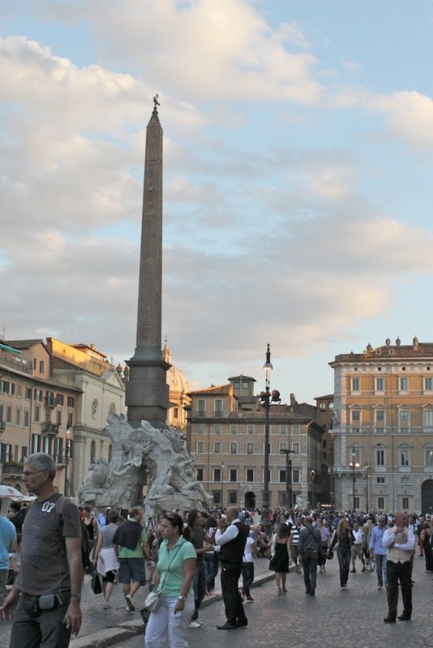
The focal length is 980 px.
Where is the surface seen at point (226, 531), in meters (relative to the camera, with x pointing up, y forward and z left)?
(-2.45, 11.59, -0.12)

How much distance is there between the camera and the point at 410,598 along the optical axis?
12594 millimetres

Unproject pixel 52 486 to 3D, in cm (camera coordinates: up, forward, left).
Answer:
(-90, 544, 91)

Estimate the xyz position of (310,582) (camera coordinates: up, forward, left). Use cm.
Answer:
(-429, 1630, -155)

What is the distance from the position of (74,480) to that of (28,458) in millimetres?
65321

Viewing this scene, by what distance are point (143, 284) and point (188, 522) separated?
20.3 m

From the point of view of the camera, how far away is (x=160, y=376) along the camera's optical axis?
3153 centimetres

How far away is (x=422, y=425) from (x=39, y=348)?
1256 inches

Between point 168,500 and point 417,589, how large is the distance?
1162 centimetres

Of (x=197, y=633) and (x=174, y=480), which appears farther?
(x=174, y=480)

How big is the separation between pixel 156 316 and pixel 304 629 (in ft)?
68.0

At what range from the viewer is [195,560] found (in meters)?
7.42

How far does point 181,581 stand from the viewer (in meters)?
7.44

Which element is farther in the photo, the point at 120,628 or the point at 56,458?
the point at 56,458

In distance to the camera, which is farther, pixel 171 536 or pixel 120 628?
pixel 120 628

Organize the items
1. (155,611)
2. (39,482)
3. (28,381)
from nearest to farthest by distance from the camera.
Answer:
(39,482) → (155,611) → (28,381)

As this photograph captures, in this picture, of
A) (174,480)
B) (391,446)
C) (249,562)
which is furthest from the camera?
(391,446)

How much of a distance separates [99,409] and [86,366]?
4288mm

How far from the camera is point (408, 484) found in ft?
256

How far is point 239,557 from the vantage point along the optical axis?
1154 cm

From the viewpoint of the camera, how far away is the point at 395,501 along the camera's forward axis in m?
77.8

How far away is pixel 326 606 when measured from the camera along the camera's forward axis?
14320mm

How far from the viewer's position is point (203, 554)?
12.7 m
